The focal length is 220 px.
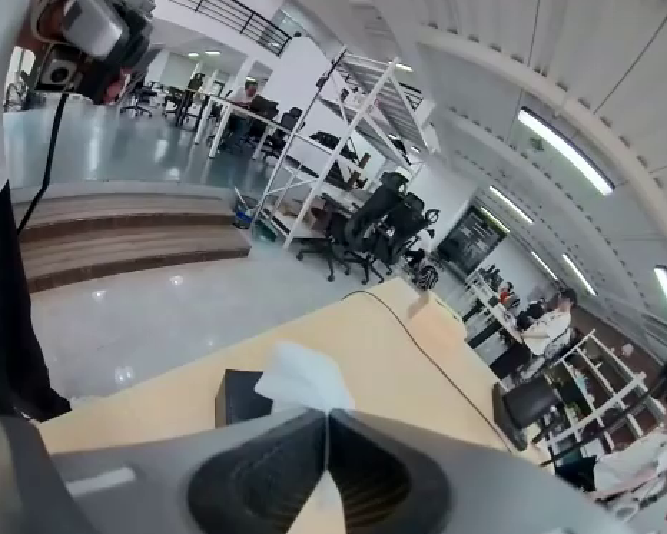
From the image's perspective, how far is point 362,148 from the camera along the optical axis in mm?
5699

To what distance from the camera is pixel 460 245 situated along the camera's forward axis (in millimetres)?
4756

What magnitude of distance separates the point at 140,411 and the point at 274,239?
210.2 centimetres

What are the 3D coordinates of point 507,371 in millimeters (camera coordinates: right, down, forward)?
(2230, 1236, 2094)

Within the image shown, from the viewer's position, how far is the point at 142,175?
149.1 cm

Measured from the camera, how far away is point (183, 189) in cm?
160.9

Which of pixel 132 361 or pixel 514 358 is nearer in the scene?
pixel 132 361

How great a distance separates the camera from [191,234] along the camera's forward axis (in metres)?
1.424

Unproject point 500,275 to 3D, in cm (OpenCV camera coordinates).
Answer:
(380.6, 7.8, 426.0)

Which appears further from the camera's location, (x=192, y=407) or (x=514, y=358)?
(x=514, y=358)

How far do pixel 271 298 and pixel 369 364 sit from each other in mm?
1256

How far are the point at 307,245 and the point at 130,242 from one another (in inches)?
66.32

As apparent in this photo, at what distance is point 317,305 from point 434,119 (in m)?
4.222

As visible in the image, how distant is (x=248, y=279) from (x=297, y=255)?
0.742 metres

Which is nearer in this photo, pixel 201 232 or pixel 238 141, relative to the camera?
pixel 201 232

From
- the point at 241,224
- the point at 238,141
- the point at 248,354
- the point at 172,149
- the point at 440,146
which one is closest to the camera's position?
the point at 248,354

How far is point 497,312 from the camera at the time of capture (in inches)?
83.67

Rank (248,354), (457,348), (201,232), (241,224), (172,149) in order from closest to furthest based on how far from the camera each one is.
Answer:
(248,354), (457,348), (201,232), (241,224), (172,149)

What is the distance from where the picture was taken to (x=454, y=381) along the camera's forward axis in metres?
0.467

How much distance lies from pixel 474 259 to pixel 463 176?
1.938m

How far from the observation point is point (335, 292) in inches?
79.71

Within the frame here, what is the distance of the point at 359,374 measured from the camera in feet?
1.085

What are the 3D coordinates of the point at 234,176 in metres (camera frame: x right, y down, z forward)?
(-1.230, -1.163, 2.531)
